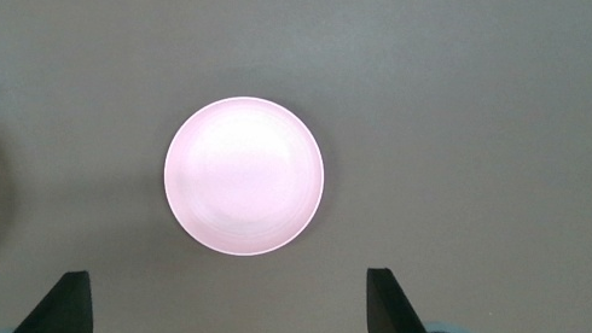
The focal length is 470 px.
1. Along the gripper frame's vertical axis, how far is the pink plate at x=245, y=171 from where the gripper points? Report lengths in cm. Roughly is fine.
Down 7 cm.
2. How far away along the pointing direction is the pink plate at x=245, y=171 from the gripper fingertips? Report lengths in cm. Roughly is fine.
Roughly 43 cm.
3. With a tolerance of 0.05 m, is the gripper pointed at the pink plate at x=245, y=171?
no
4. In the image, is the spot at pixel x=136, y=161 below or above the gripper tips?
Above.
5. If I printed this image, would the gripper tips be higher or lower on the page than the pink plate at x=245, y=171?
Lower.
